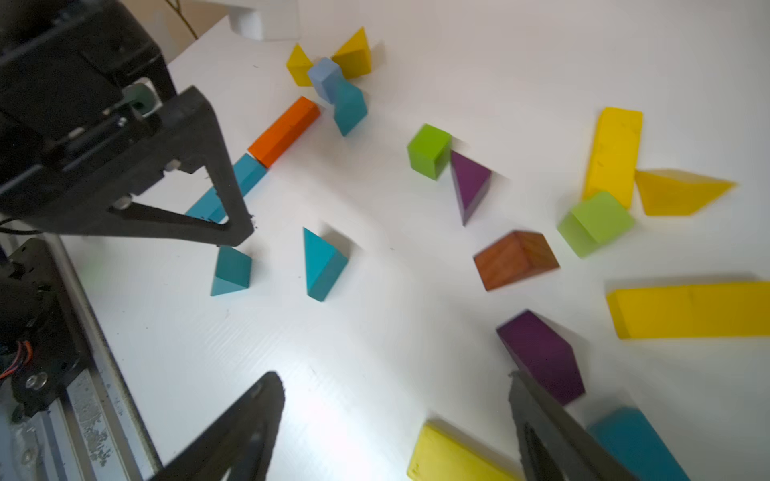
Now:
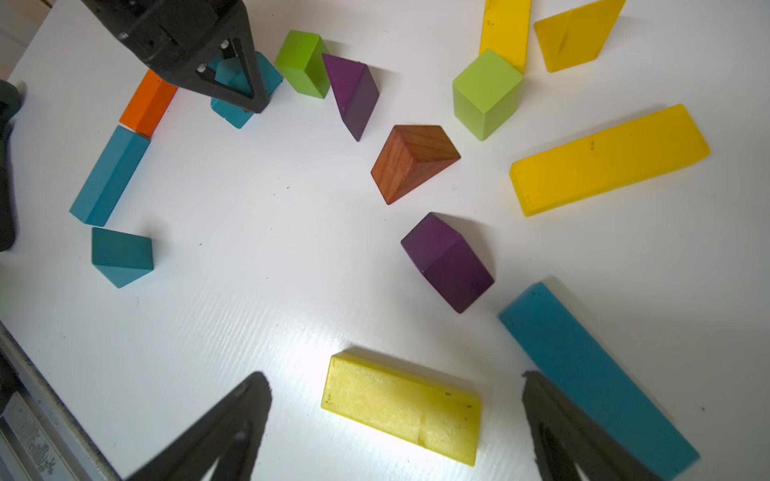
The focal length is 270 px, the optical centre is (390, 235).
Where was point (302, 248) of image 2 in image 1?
[398, 308]
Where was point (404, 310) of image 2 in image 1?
[493, 396]
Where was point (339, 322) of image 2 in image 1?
[429, 390]
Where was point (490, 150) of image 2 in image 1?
[587, 268]
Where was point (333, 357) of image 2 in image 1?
[425, 426]
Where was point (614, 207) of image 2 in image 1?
[704, 354]
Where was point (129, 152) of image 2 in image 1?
[249, 177]
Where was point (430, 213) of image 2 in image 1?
[527, 310]
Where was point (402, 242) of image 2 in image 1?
[498, 330]
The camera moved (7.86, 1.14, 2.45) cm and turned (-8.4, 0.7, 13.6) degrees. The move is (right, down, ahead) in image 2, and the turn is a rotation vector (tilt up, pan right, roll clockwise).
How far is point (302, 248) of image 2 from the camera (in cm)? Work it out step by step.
Match in image 1: (398, 308)
Lens distortion: small
Corrected for the turn = (398, 308) rotated by (8.4, -0.7, -13.6) degrees = (406, 264)
Parallax in x = 406 - 302 = 104 px
Pixels from centre = 406 - 390 = 16 px
Depth = (focal length · move right - pixels from centre · move ahead) / parallax = (270 · 7.86 - 16 · 2.45) / 104 = (2122.2 - 39.2) / 104 = 2083 / 104 = 20.0 cm
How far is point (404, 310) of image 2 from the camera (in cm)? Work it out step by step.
Match in image 1: (493, 396)
Lens distortion: small, but non-square pixels can throw off triangulation
Estimated depth ≈ 17.5 cm
